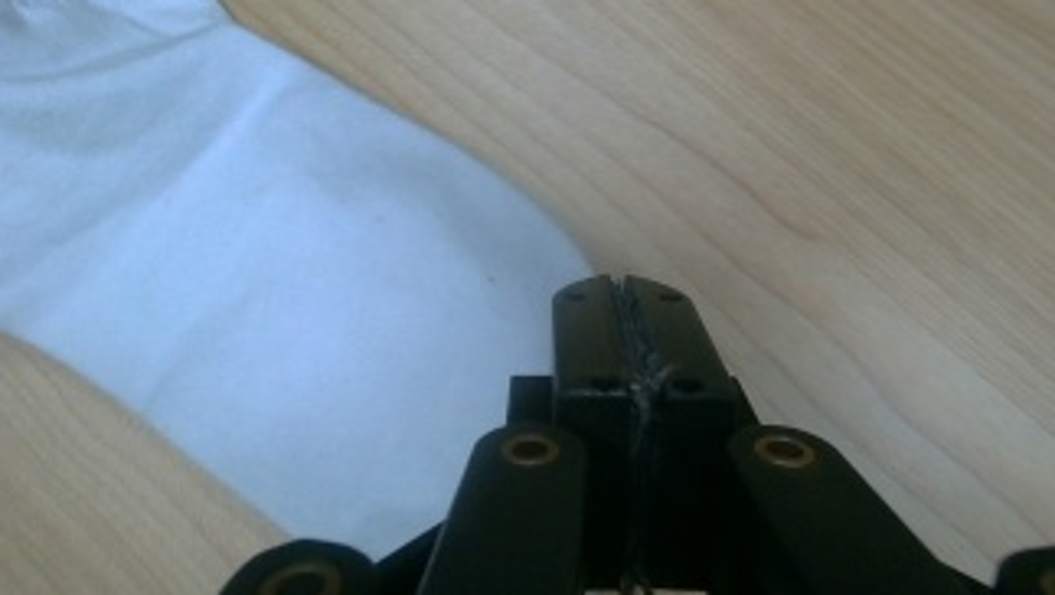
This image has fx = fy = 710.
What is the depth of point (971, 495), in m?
0.154
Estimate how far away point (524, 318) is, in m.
0.152
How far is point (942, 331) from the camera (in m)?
0.161
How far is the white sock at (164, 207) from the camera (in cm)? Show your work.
Actual span ≈ 8.5 cm
Edge pixels: (76, 363), (260, 39)
Span in pixels = √((260 − 76)² + (363 − 39)²) = 373 px
Depth = focal length × actual span / span in pixels = 710 × 8.5 / 373 = 16.2 cm
